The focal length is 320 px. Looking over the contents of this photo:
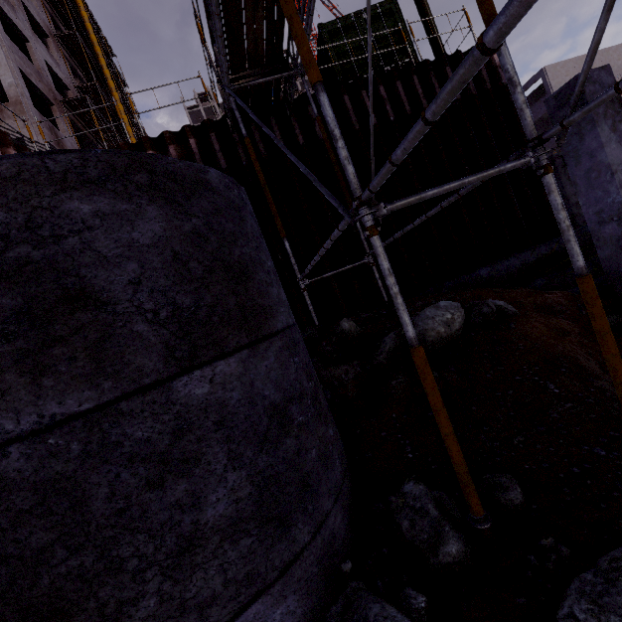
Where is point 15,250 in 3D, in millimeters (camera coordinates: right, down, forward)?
(-1642, -333, 1766)

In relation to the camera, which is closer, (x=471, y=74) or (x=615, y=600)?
(x=471, y=74)

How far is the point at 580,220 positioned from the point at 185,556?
13714mm

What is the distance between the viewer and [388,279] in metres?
2.24

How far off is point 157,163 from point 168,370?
1.45 metres

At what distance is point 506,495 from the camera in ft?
8.46

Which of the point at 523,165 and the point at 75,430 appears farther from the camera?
the point at 523,165

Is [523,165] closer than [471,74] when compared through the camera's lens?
No

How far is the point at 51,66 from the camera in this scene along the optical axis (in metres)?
21.1

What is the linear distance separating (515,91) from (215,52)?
5.47m

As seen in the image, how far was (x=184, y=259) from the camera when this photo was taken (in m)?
2.20

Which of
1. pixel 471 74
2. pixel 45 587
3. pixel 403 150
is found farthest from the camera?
pixel 45 587

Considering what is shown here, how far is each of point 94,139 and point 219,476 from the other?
101 feet

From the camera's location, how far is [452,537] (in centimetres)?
233

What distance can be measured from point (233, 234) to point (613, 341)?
3114 mm

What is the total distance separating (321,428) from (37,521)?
1.96 m

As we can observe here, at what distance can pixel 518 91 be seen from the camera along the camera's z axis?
8.01ft

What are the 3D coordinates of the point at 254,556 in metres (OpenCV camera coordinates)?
(-0.37, 1.60, 2.05)

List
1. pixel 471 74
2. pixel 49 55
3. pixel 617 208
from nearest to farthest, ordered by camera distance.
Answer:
1. pixel 471 74
2. pixel 617 208
3. pixel 49 55

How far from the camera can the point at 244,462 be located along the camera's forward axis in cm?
214

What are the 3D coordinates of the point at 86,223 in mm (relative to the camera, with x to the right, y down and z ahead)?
(-1345, -527, 1910)

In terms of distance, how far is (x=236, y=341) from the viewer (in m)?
2.33

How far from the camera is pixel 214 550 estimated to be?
1940 mm
